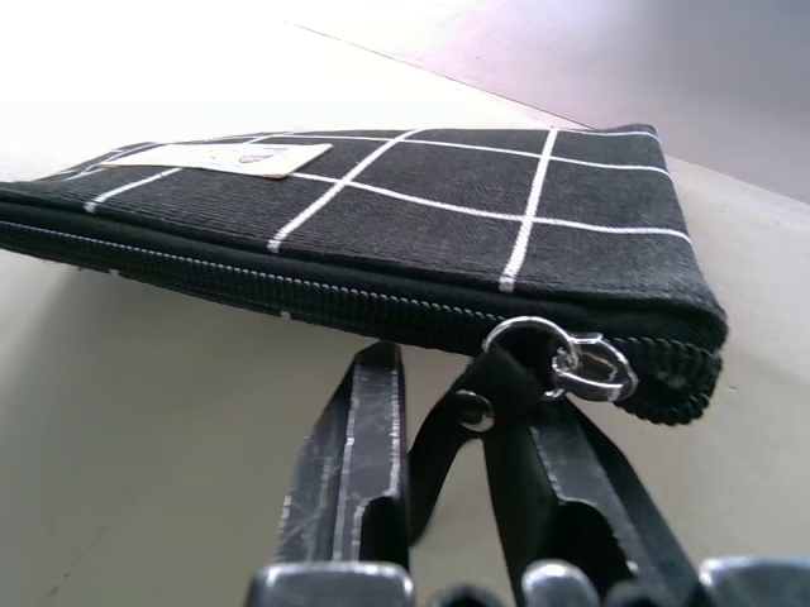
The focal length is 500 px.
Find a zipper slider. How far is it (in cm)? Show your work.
Location: (589, 369)
Edges: (550, 400), (568, 333)
Size in the image = √((568 - 550)² + (400 - 333)²) = 69 px
Physical size ≈ 1.1 cm
Depth = focal length · physical size / size in the image = 500 · 1.1 / 69 = 8.0 cm
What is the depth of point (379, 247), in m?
0.098
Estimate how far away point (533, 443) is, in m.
0.068
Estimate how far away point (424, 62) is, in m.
0.264
